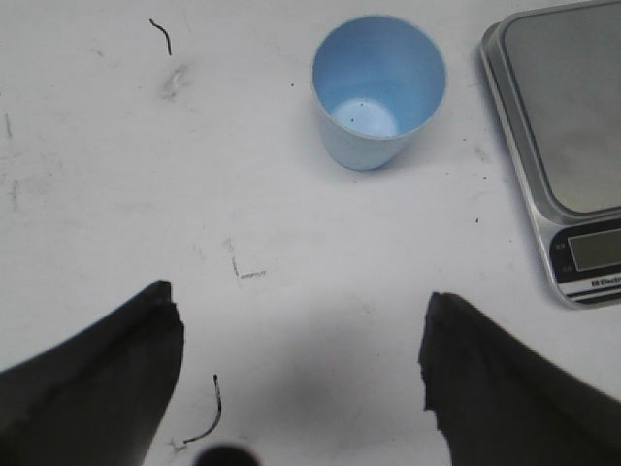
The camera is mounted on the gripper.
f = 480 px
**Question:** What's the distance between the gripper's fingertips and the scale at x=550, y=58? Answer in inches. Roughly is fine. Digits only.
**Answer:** 11

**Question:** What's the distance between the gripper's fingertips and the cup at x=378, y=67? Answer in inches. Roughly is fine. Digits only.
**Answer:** 9

